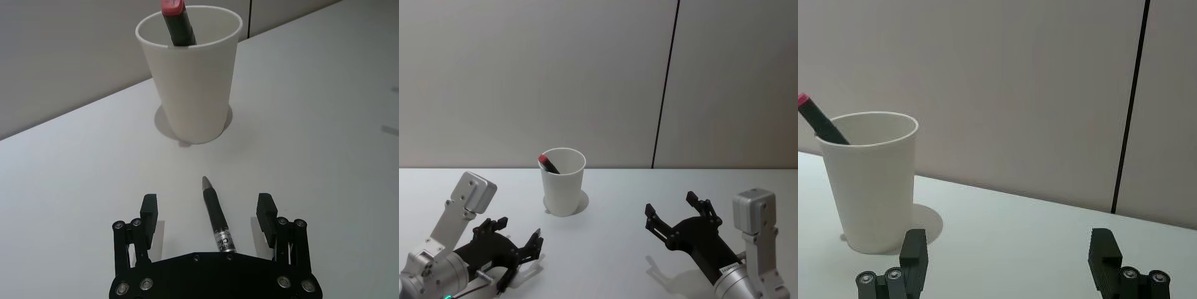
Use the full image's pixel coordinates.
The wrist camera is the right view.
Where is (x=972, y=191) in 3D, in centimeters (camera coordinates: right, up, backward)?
(-3.1, -5.1, -47.5)

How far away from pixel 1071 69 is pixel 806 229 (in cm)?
31.1

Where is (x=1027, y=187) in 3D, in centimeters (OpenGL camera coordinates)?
(3.5, -4.5, -46.8)

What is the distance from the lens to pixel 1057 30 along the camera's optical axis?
15.38 inches

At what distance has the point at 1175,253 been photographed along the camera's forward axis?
0.378 meters

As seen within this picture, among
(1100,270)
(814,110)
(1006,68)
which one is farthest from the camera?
(1006,68)

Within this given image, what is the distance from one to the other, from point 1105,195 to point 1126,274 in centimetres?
30.0

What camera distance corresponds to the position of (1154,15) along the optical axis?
0.358 m

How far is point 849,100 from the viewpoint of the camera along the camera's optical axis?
509mm

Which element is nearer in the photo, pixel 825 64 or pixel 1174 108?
pixel 1174 108

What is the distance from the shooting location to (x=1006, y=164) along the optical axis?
466 millimetres

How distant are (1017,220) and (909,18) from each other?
0.253 meters

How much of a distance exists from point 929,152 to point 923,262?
0.347m

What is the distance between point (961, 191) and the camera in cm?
47.3

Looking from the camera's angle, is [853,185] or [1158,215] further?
[1158,215]

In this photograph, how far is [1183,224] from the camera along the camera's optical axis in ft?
1.388

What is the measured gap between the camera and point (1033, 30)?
398 millimetres
